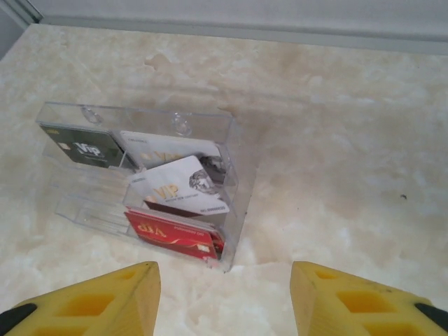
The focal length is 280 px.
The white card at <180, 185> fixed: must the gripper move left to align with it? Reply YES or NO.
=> YES.
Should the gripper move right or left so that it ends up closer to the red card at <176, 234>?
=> Left.
